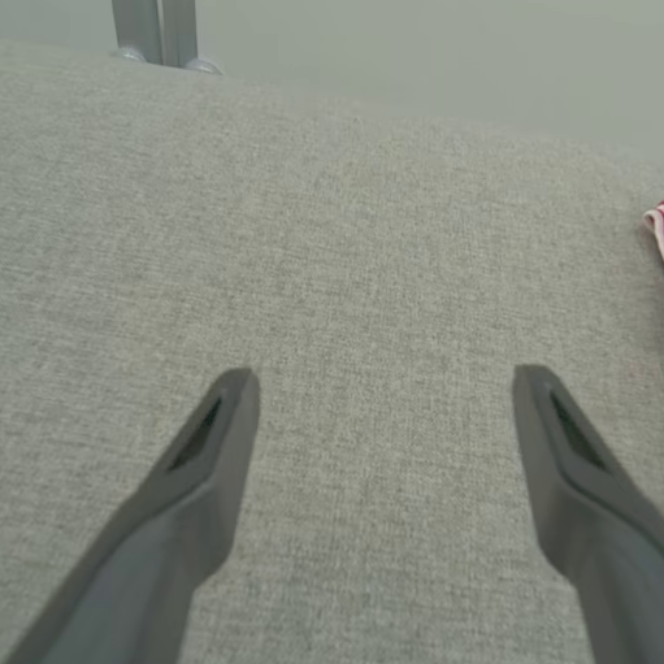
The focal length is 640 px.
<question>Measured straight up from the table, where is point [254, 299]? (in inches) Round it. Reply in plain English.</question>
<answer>It's 0 inches up.</answer>
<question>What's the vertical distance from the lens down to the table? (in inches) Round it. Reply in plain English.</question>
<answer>It's 5 inches up.</answer>
